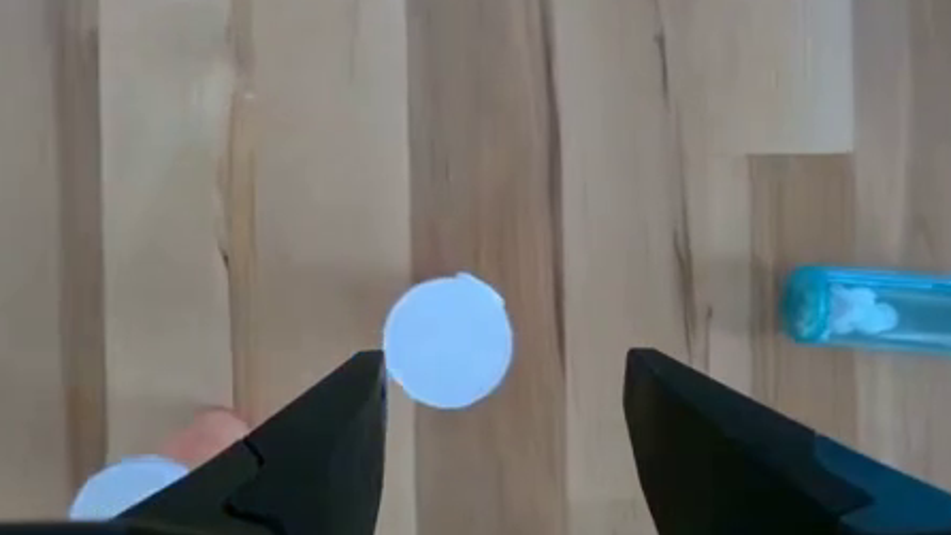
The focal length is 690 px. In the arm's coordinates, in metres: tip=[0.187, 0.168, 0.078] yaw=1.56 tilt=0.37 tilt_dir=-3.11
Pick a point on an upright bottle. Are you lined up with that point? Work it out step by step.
Upright bottle: pixel (448, 342)
Where the gripper would land: (506, 355)
Error right in the picture ≈ -0.011 m
Error up in the picture ≈ 0.002 m
Picture right, in the arm's axes = (cos(yaw), sin(yaw)) = (cos(1.56), sin(1.56)) = (0.011, 1.000)
Picture up, in the arm's axes = (-sin(yaw), cos(yaw)) = (-1.000, 0.011)
Move = error right · picture right + error up · picture up = -0.011 · (0.011, 1.000) + 0.002 · (-1.000, 0.011) = (-0.002, -0.011) m
Goal = tip + move = (0.187, 0.168) + (-0.002, -0.011) = (0.185, 0.157) m
Length of the move = √((-0.002)² + (-0.011)²) = 0.011 m
Lined up (within 0.02 m)? 0.011 < 0.02, so yes
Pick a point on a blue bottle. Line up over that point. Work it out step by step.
Blue bottle: pixel (917, 314)
Where the gripper would land: (506, 355)
Error right in the picture ≈ 0.121 m
Error up in the picture ≈ 0.004 m
Picture right, in the arm's axes = (cos(yaw), sin(yaw)) = (cos(1.56), sin(1.56)) = (0.011, 1.000)
Picture up, in the arm's axes = (-sin(yaw), cos(yaw)) = (-1.000, 0.011)
Move = error right · picture right + error up · picture up = 0.121 · (0.011, 1.000) + 0.004 · (-1.000, 0.011) = (-0.003, 0.121) m
Goal = tip + move = (0.187, 0.168) + (-0.003, 0.121) = (0.184, 0.289) m
Length of the move = √((-0.003)² + 0.121²) = 0.121 m
Lined up to begin with (within 0.02 m)? 0.121 ≥ 0.02, so no
